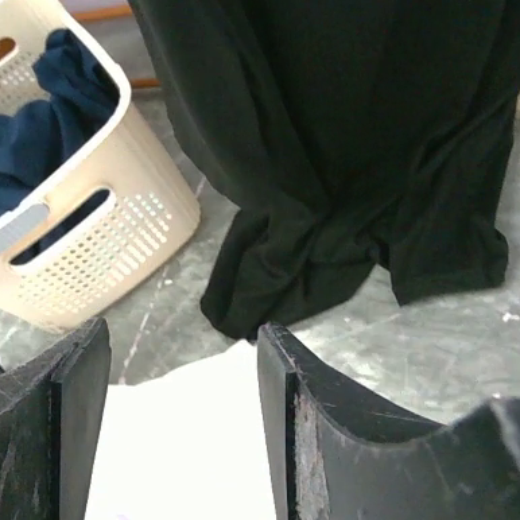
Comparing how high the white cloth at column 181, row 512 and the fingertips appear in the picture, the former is lower.
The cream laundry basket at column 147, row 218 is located 391 mm from the end effector's fingertips.
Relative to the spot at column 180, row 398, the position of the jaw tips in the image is higher.
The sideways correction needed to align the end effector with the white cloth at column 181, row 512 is 17 mm left.
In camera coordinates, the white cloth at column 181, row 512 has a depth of 464 mm.
